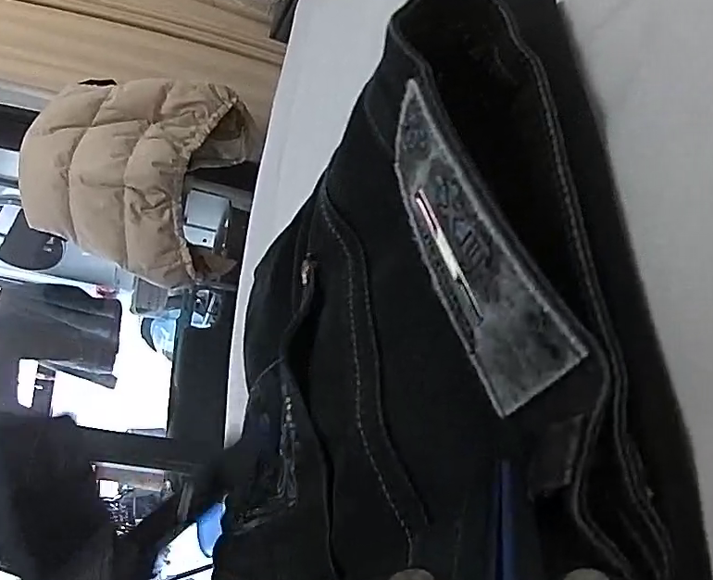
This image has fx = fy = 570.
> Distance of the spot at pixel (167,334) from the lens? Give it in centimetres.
255.8
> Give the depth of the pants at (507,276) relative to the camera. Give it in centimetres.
12.2
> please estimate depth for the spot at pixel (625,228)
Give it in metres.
0.119
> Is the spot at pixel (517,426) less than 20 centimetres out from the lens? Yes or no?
yes
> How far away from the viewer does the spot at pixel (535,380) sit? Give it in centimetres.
12.0
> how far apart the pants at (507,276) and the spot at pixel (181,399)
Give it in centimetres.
159.1
